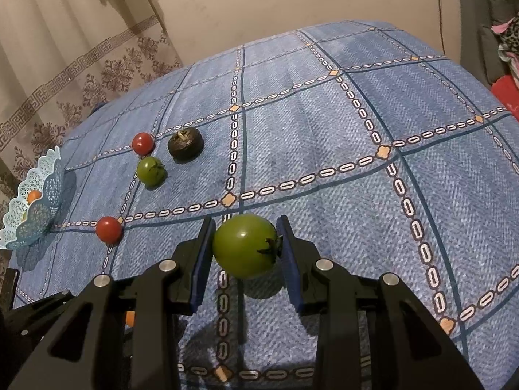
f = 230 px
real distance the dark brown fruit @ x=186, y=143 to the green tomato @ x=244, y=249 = 14.6 centimetres
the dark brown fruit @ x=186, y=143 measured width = 3.8 centimetres
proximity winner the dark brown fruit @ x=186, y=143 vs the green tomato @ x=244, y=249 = The green tomato
